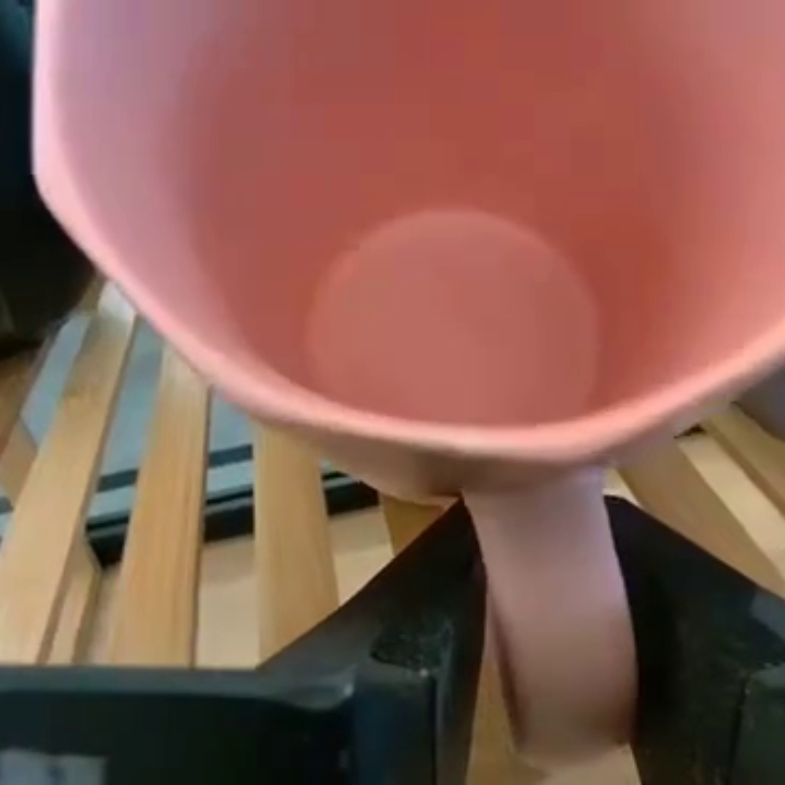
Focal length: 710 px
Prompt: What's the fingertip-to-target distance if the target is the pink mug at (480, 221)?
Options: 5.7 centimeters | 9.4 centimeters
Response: 5.7 centimeters

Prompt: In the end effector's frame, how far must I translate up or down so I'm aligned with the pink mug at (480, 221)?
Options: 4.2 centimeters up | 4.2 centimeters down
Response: 4.2 centimeters up

